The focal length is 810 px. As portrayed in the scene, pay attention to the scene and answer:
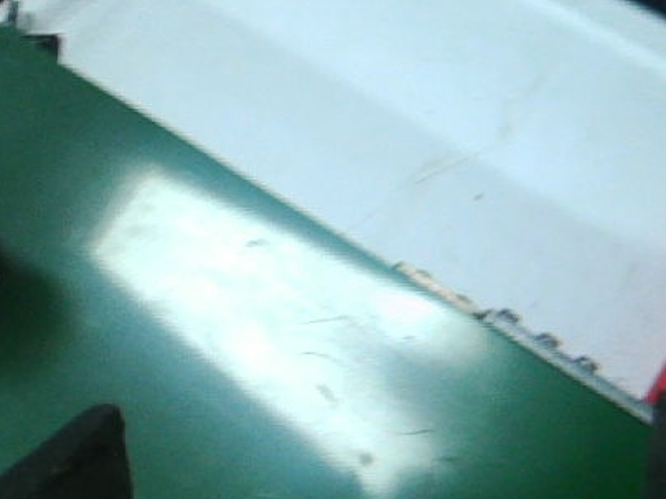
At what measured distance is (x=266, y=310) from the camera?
263 millimetres

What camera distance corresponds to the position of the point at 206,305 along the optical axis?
0.873ft

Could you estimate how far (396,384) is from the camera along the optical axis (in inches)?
9.85

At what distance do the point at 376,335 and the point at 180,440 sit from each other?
0.224 ft

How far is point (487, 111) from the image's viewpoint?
1.134 feet

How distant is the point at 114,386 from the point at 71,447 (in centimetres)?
16.9

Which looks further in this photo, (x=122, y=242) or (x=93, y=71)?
(x=93, y=71)

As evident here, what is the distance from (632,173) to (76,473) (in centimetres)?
28.4

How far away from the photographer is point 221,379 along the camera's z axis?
10.19 inches

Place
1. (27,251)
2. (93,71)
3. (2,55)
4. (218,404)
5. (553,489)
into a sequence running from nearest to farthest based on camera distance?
(553,489)
(218,404)
(27,251)
(2,55)
(93,71)

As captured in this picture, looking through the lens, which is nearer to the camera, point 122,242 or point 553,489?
point 553,489

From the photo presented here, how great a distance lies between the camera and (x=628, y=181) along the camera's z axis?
0.328 metres

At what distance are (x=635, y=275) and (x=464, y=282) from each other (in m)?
0.068

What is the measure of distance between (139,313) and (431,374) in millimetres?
97

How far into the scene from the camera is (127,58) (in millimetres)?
373

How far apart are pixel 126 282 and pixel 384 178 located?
0.120 meters

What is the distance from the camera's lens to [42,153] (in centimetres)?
29.0

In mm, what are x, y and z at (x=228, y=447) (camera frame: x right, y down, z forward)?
(-32, 61, 253)

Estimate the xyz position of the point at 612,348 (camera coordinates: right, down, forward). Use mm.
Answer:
(108, 38, 309)

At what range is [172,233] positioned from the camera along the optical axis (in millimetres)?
275

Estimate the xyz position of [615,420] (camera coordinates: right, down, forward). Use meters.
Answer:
(0.084, 0.051, 0.237)

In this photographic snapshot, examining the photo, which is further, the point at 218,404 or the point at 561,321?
the point at 561,321

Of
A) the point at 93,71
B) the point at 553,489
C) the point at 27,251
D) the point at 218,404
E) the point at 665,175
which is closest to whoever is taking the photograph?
the point at 553,489
